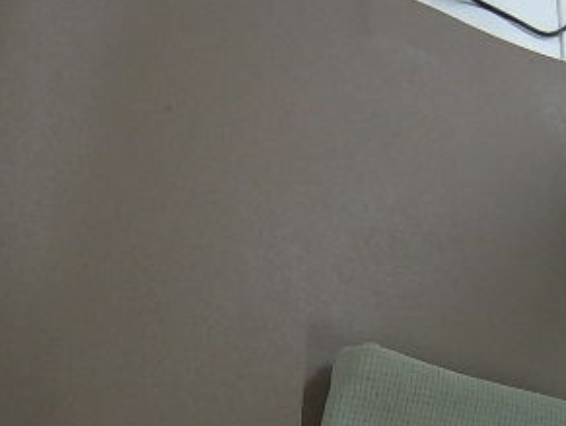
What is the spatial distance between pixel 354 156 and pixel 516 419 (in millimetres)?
123

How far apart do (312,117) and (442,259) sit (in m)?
0.079

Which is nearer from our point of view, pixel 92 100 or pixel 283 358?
pixel 283 358

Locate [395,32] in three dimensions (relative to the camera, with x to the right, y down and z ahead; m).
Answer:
(0.052, -0.083, 0.423)

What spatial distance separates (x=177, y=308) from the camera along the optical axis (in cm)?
30.6

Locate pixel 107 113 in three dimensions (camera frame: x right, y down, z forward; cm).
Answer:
(-6.3, -3.6, 33.3)

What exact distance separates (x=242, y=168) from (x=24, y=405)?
0.409 ft

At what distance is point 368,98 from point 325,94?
0.84 inches

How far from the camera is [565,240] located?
0.403m

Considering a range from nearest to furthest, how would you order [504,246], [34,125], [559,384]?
[34,125] < [559,384] < [504,246]

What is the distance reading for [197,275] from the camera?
31.5 cm

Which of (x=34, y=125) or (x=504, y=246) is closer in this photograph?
(x=34, y=125)

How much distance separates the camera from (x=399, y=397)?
12.72 inches

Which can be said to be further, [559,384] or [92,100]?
[559,384]

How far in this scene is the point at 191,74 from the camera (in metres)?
0.359

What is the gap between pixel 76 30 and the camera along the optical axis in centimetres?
34.6

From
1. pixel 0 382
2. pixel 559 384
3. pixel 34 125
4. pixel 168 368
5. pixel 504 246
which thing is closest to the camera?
pixel 0 382

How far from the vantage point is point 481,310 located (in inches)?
14.25

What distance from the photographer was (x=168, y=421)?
284mm

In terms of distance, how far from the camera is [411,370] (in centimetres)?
33.1

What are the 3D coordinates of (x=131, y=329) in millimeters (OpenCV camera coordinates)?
(-49, 38, 294)

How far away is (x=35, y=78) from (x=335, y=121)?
12.1 cm

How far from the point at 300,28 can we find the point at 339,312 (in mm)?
134
